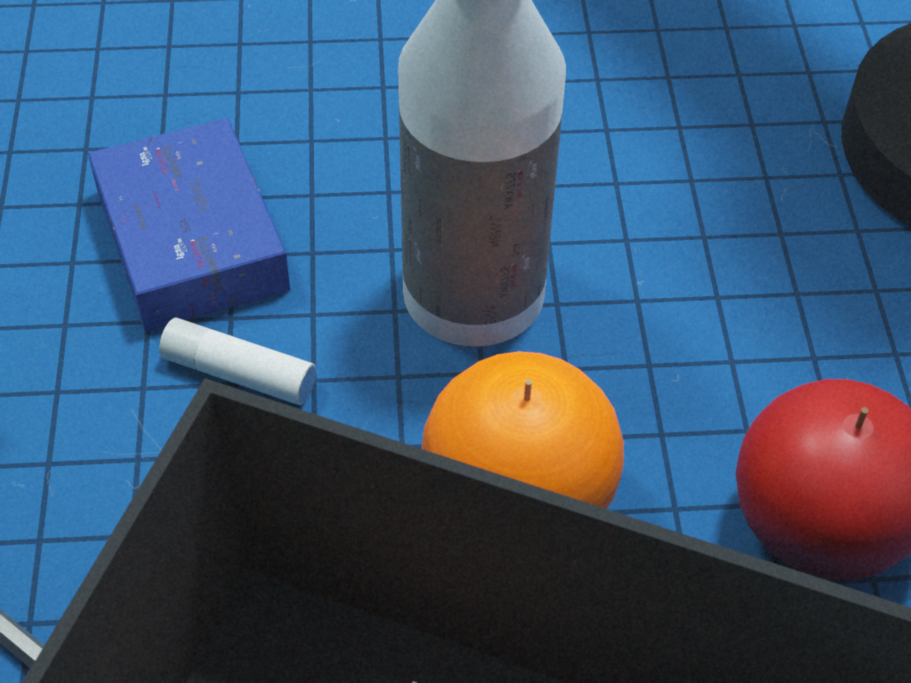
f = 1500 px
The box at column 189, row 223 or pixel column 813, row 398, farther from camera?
The box at column 189, row 223
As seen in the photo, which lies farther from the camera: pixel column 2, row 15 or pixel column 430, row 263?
Pixel column 2, row 15
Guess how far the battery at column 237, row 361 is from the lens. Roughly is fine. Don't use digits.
Six hundred twenty-four millimetres
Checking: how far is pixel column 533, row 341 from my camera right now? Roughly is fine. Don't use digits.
Six hundred fifty-three millimetres
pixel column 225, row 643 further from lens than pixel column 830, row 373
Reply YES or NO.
NO
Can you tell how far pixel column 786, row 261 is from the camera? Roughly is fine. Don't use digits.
Six hundred eighty-four millimetres
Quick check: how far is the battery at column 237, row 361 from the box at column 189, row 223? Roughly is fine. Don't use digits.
Seventy-four millimetres
